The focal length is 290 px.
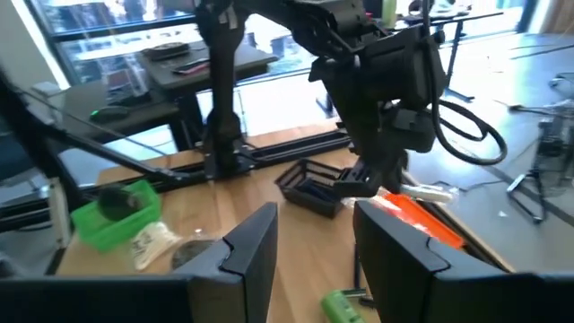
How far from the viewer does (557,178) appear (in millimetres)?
1588

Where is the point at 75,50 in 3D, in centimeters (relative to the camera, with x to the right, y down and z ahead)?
(-230.8, -117.0, 305.0)

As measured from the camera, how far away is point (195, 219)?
636 mm

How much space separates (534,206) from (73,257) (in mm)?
2149

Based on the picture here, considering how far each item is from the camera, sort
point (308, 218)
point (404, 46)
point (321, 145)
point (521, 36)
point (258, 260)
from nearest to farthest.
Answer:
1. point (258, 260)
2. point (404, 46)
3. point (308, 218)
4. point (321, 145)
5. point (521, 36)

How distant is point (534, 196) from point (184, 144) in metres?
2.01

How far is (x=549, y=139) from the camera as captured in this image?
1523mm

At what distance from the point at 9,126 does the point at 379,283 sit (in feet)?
2.40

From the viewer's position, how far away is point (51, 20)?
287.3 cm

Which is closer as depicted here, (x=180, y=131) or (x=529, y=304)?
(x=529, y=304)

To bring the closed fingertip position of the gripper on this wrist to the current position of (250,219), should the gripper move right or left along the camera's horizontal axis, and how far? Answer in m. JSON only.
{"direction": "left", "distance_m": 0.023}

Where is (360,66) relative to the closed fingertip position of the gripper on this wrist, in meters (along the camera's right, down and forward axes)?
(0.062, -0.120, 0.204)

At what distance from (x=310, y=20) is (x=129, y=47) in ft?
11.73

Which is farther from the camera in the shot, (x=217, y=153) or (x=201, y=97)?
(x=201, y=97)

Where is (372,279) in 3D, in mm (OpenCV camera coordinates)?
(24, 36, 87)

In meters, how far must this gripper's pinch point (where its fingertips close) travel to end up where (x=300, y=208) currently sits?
0.53

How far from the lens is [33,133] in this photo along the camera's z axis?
56.2 cm

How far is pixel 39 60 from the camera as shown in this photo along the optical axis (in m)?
2.73

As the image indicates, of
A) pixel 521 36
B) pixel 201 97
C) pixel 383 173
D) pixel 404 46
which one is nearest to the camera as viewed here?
pixel 404 46

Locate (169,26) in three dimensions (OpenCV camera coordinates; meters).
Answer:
(-1.380, -1.509, 3.237)

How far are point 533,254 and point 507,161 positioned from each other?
2.771 ft

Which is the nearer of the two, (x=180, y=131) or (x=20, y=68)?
(x=180, y=131)

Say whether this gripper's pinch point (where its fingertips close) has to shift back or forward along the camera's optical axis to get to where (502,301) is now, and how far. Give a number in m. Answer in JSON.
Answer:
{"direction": "back", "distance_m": 0.068}

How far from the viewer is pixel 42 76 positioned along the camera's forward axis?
9.151ft

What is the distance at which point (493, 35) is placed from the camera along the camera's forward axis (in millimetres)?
4248

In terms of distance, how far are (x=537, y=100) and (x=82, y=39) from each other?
463.1 centimetres

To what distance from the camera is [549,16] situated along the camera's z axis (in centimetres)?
402.2
